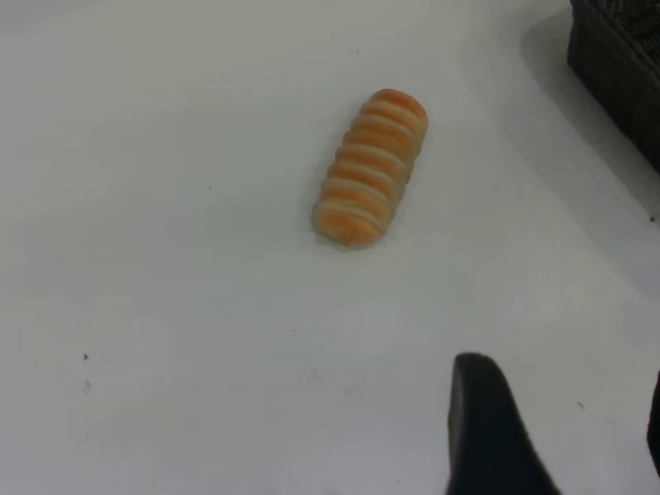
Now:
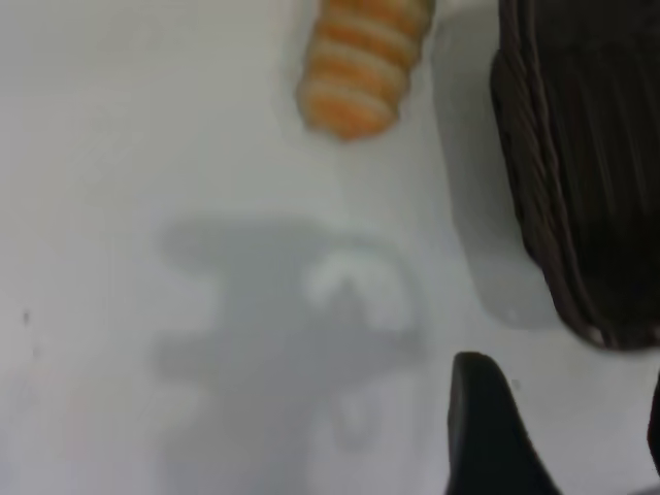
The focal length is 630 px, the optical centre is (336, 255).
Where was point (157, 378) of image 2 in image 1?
[178, 423]
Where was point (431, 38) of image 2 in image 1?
[413, 189]
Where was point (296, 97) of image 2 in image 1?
[312, 220]
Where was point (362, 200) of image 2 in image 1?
[357, 294]
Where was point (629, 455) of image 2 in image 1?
out of view
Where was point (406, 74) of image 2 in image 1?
[393, 203]
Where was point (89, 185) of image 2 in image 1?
[151, 268]
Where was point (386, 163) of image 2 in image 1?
[377, 269]
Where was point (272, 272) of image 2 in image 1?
[283, 343]
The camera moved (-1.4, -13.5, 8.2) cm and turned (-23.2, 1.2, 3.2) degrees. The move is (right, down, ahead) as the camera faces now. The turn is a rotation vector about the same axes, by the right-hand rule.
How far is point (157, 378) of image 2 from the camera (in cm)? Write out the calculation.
Match in image 1: (178, 423)
Lens distortion: small
Corrected for the turn = (178, 423) rotated by (23.2, -1.2, -3.2) degrees = (170, 173)
Parallax in y = 173 - 378 = -205 px
Pixels from centre = 173 - 255 = -82 px
Depth = (focal length × move down - pixels from centre × move ahead) / parallax = (630 × (-13.5) - (-82) × 8.2) / (-205) = (-8505 - (-672.4)) / (-205) = -7832.6 / (-205) = 38.2 cm
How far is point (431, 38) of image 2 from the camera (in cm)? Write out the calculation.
Match in image 1: (413, 189)
Lens distortion: small
Corrected for the turn = (413, 189) rotated by (23.2, -1.2, -3.2) degrees = (397, -101)
Parallax in y = -101 - 38 = -139 px
Pixels from centre = -101 - 255 = -356 px
Depth = (focal length × move down - pixels from centre × move ahead) / parallax = (630 × (-13.5) - (-356) × 8.2) / (-139) = (-8505 - (-2919.2)) / (-139) = -5585.8 / (-139) = 40.2 cm
